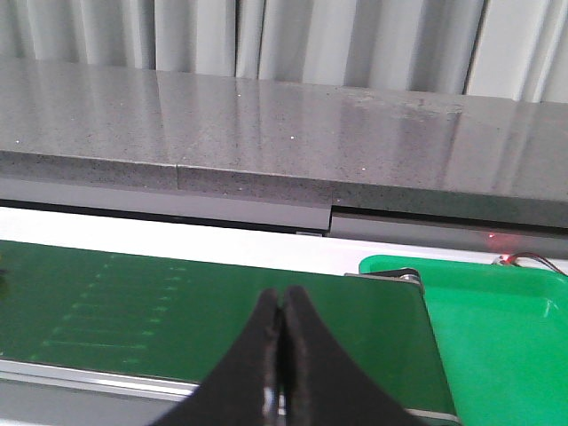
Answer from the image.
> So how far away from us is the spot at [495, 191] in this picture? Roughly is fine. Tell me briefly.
About 60 cm.
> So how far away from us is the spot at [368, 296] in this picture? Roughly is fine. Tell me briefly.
About 42 cm.
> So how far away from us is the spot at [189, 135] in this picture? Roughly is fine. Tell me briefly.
About 73 cm.
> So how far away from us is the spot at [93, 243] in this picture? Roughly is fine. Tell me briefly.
About 60 cm.
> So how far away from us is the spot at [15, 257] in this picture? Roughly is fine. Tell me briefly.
About 45 cm.
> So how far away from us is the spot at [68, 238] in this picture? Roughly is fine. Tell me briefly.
About 61 cm.
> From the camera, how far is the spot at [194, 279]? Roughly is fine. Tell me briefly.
About 43 cm from the camera.
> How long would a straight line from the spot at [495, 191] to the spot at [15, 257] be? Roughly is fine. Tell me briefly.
About 58 cm, straight-line.
